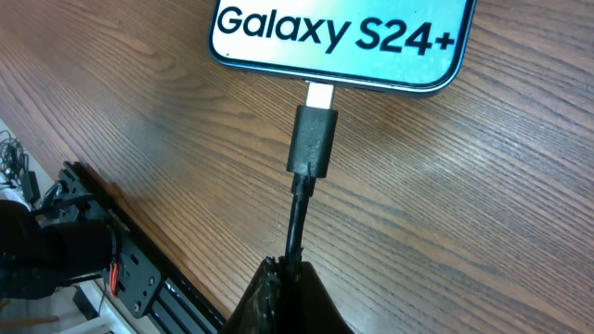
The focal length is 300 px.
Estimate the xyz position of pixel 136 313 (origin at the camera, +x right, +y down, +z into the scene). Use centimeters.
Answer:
(-18.1, 17.0, 34.4)

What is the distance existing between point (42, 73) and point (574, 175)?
712 mm

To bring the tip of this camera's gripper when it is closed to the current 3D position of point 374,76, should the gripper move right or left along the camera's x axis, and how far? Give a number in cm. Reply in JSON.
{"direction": "right", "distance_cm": 2.3}

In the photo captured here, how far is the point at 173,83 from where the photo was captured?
37.5cm

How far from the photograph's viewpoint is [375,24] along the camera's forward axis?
83mm

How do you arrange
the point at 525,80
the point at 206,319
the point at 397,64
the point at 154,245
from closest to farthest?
1. the point at 397,64
2. the point at 525,80
3. the point at 206,319
4. the point at 154,245

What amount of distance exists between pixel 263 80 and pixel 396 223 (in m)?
0.195

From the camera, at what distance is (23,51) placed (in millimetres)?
536

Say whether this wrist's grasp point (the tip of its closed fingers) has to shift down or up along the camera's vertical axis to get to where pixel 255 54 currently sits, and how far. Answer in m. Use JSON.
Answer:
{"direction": "up", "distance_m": 0.069}

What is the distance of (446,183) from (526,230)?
0.205 feet

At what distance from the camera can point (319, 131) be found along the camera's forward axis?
92 millimetres

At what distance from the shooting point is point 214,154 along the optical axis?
342 mm

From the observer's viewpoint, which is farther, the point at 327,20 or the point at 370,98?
the point at 370,98

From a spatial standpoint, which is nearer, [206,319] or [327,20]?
[327,20]

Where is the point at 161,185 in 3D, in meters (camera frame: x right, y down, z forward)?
(-0.167, 0.024, 0.376)

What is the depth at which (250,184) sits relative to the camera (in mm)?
320

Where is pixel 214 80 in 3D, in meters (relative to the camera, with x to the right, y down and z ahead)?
(-0.091, -0.099, 0.348)

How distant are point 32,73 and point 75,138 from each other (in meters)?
0.179

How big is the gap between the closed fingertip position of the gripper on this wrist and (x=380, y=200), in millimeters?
185

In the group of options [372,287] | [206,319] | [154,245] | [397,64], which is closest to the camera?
[397,64]

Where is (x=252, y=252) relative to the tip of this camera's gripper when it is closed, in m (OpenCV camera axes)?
(-0.043, 0.056, 0.220)

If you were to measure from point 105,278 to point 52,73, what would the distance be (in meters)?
0.360

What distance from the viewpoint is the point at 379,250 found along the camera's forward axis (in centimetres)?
26.2

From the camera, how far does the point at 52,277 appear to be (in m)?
0.289

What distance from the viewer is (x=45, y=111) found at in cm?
49.9

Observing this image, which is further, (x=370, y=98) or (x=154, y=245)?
(x=154, y=245)

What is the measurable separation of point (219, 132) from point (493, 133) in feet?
0.863
